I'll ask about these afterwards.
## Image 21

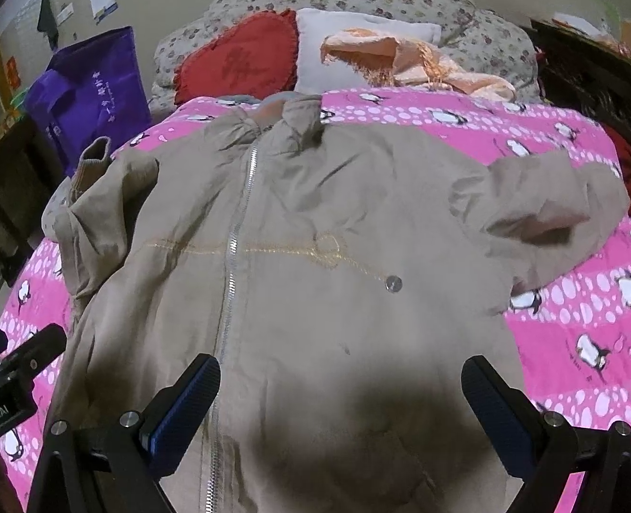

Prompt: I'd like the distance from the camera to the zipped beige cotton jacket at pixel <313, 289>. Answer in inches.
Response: The camera's distance to the zipped beige cotton jacket at pixel <313, 289> comes out to 9.4 in.

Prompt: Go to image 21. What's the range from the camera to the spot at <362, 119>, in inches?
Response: The camera is separated from the spot at <362, 119> by 14.8 in.

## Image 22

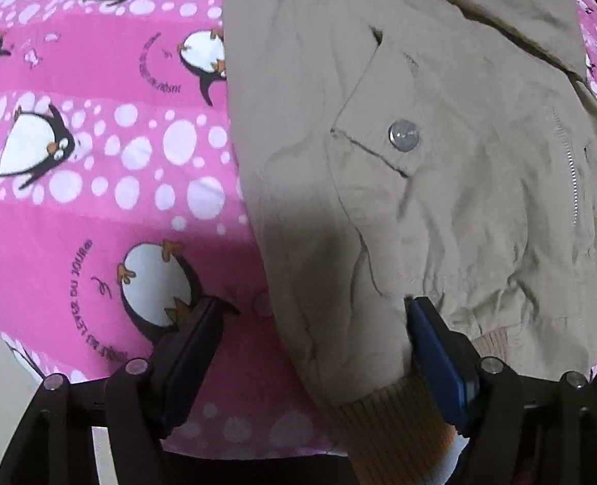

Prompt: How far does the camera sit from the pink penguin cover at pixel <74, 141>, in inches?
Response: The range from the camera to the pink penguin cover at pixel <74, 141> is 5.2 in.

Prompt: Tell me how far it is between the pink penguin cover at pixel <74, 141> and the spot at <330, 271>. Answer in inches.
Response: Taking depth into account, the pink penguin cover at pixel <74, 141> and the spot at <330, 271> are 5.8 in apart.

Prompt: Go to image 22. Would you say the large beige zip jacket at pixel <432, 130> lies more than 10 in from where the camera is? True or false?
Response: false

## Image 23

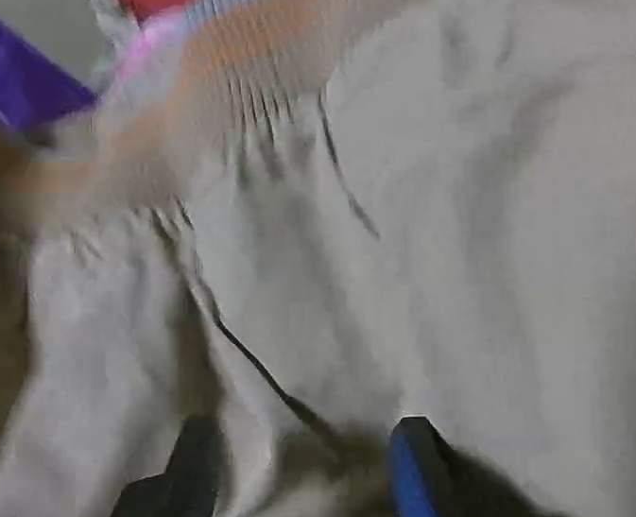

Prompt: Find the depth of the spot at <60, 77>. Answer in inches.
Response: Looking through the camera, the spot at <60, 77> is about 24.9 in away.

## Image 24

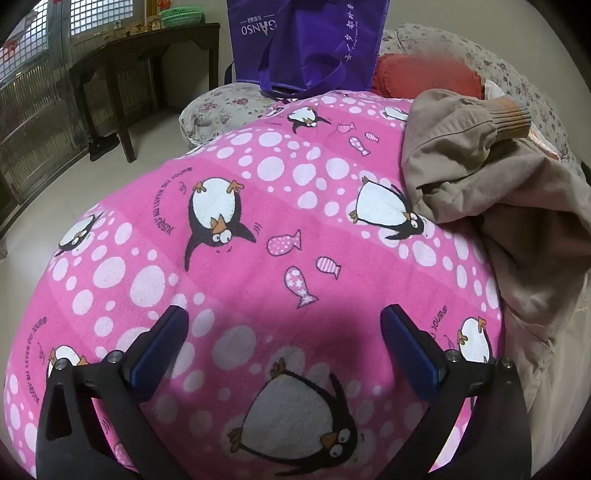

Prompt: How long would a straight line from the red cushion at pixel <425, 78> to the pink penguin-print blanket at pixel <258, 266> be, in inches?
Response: Going straight from the red cushion at pixel <425, 78> to the pink penguin-print blanket at pixel <258, 266> covers 29.8 in.

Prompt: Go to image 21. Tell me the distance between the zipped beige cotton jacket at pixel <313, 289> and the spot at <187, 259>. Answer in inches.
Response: Measured point to point, the zipped beige cotton jacket at pixel <313, 289> and the spot at <187, 259> are 4.9 in apart.

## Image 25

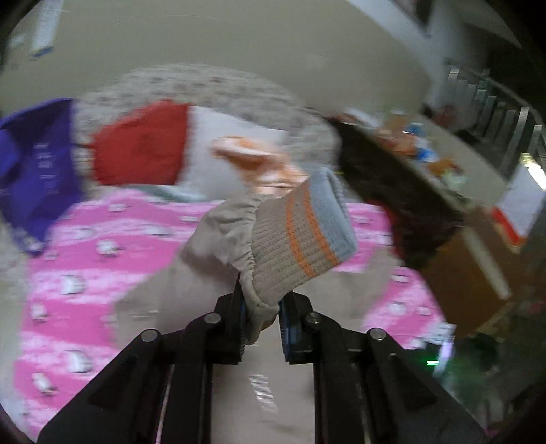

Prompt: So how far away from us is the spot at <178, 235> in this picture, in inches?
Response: Seen from the camera, the spot at <178, 235> lies at a depth of 16.1 in.

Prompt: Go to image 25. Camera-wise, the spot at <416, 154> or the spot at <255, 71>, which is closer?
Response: Comparing the spot at <416, 154> with the spot at <255, 71>, the nearer to the camera is the spot at <255, 71>.

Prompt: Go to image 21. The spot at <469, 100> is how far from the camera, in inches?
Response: The estimated depth of the spot at <469, 100> from the camera is 16.2 in.

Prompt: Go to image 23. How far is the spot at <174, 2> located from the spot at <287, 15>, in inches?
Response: The distance from the spot at <174, 2> to the spot at <287, 15> is 24.7 in.

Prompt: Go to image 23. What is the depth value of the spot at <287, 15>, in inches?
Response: By my estimate, the spot at <287, 15> is 6.8 in from the camera.

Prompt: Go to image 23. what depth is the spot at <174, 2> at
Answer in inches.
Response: The scene depth at the spot at <174, 2> is 27.9 in.

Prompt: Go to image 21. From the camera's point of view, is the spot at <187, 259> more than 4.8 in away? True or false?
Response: true

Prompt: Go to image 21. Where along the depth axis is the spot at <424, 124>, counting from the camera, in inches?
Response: The range from the camera to the spot at <424, 124> is 13.9 in.

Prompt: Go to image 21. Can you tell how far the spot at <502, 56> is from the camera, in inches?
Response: Looking through the camera, the spot at <502, 56> is about 24.5 in away.

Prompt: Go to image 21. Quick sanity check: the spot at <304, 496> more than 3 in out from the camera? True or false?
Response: true

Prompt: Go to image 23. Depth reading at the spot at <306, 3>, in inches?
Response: By my estimate, the spot at <306, 3> is 6.7 in from the camera.

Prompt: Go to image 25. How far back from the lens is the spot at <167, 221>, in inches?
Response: The spot at <167, 221> sits 17.1 in from the camera.

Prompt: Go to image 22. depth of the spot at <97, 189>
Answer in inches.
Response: The z-distance from the camera to the spot at <97, 189> is 5.2 in.

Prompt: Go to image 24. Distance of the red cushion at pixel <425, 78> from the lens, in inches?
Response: The estimated depth of the red cushion at pixel <425, 78> from the camera is 19.1 in.

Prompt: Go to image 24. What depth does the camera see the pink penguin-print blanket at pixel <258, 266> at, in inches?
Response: In camera coordinates, the pink penguin-print blanket at pixel <258, 266> has a depth of 4.4 in.

